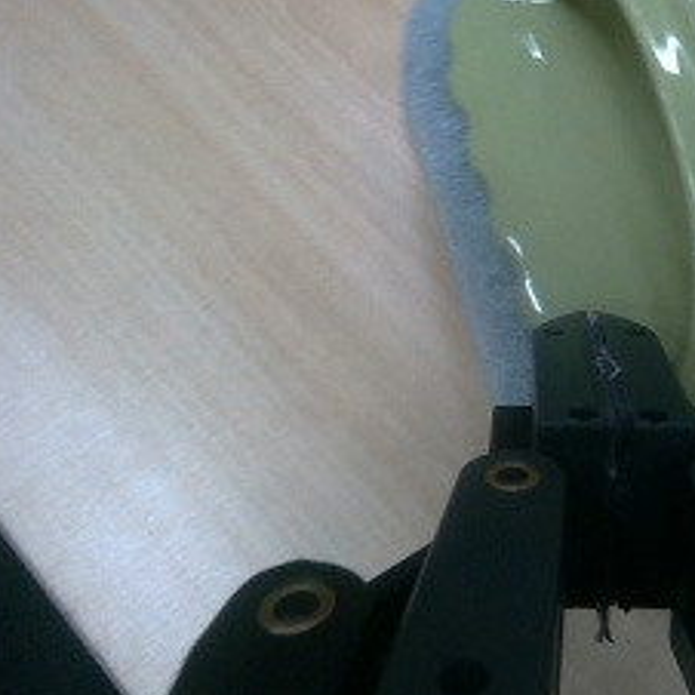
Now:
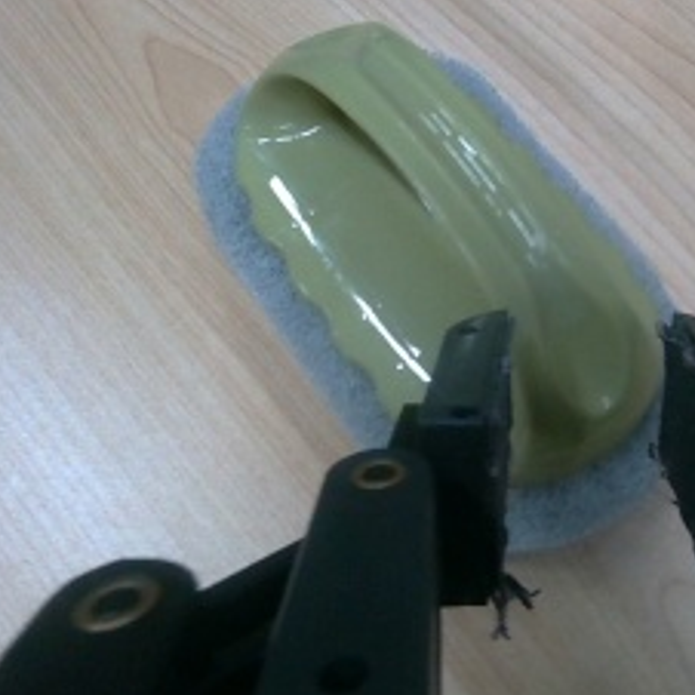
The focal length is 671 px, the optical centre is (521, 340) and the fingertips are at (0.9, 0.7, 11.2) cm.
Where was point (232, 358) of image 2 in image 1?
[398, 253]
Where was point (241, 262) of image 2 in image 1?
[422, 117]
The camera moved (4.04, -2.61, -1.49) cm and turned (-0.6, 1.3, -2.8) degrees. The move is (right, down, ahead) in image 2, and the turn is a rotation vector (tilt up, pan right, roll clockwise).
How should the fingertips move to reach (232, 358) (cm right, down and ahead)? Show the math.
Same point in image 1: (398, 253)
Lens distortion: small
With the camera's turn undone = (398, 253) rotated by (0.6, -1.3, 2.8) degrees = (387, 239)
Parallax in x = 387 − 232 = 155 px
Pixels from centre = 387 − 521 = -134 px
Depth = (focal length × move right − pixels from centre × move ahead) ÷ parallax = (671 × 4.04 − (-134) × (-1.49)) ÷ 155 = (2710.84 − 199.66) ÷ 155 = 2511.18 ÷ 155 = 16.2 cm
Right of the camera = (x − centre x) × depth ÷ focal length = (232 − 521) × 16.2 ÷ 671 = -7.0 cm
Down from the camera = (y − centre y) × depth ÷ focal length = (358 − 340) × 16.2 ÷ 671 = 0.4 cm
From the fingertips = (right, down, depth) − fingertips = (-7.0, 0.4, 16.2) − (0.9, 0.7, 11.2) = (-7.9, -0.3, 5.0) cm
Is that point where the fingertips would close? no
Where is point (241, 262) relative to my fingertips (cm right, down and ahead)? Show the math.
Same point in image 1: (422, 117)
Lens distortion: small
With the camera's turn undone = (422, 117) rotated by (0.6, -1.3, 2.8) degrees = (417, 103)
Parallax in x = 417 − 241 = 176 px
Pixels from centre = 417 − 521 = -104 px
Depth = (focal length × move right − pixels from centre × move ahead) ÷ parallax = (671 × 4.04 − (-104) × (-1.49)) ÷ 176 = (2710.84 − 154.96) ÷ 176 = 2555.88 ÷ 176 = 14.5 cm
Right of the camera = (x − centre x) × depth ÷ focal length = (241 − 521) × 14.5 ÷ 671 = -6.1 cm
Down from the camera = (y − centre y) × depth ÷ focal length = (262 − 340) × 14.5 ÷ 671 = -1.7 cm
From the fingertips = (right, down, depth) − fingertips = (-6.1, -1.7, 14.5) − (0.9, 0.7, 11.2) = (-7.0, -2.4, 3.3) cm
Is that point where the fingertips would close? no
